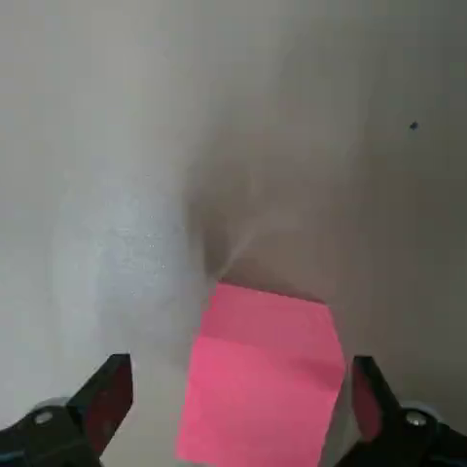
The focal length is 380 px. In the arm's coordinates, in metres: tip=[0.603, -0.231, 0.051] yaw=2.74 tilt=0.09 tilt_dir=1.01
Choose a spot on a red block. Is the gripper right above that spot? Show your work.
Red block: at (264, 375)
Spot straight below the gripper: (244, 361)
Offset right in the picture ≈ 0.010 m
Offset up in the picture ≈ 0.003 m
Picture right, in the arm's axes = (cos(yaw), sin(yaw)) = (cos(2.74), sin(2.74)) = (-0.920, 0.391)
Picture up, in the arm's axes = (-sin(yaw), cos(yaw)) = (-0.391, -0.920)
Move = offset right × picture right + offset up × picture up = 0.010 × (-0.920, 0.391) + 0.003 × (-0.391, -0.920) = (-0.010, 0.001) m
Goal = tip + move = (0.603, -0.231) + (-0.010, 0.001) = (0.593, -0.230) m
Length of the move = √((-0.010)² + 0.001²) = 0.010 m
Lined up (within 0.02 m)? 0.010 < 0.02, so yes
